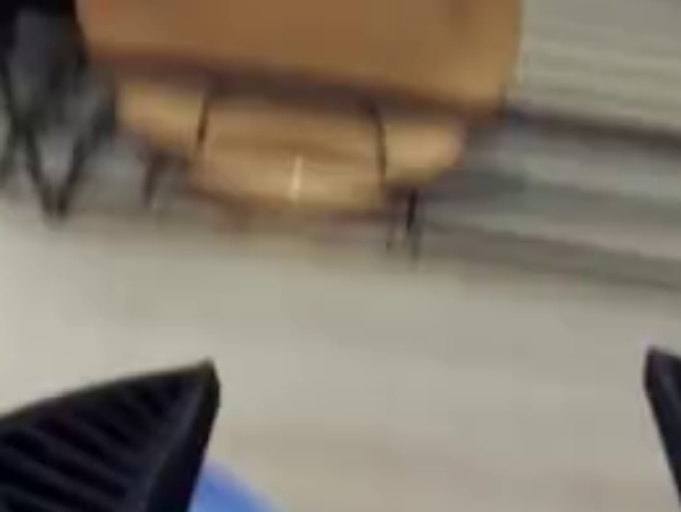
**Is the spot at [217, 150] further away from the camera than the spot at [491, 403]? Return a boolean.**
true

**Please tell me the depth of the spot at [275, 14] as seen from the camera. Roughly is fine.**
0.40 metres

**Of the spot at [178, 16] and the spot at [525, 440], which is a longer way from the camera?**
the spot at [178, 16]

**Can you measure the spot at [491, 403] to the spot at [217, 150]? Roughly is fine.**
0.16 metres

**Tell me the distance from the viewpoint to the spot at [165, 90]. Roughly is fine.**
0.41 metres

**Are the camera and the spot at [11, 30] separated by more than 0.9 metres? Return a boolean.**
false

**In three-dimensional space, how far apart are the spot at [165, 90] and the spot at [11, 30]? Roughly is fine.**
0.09 metres

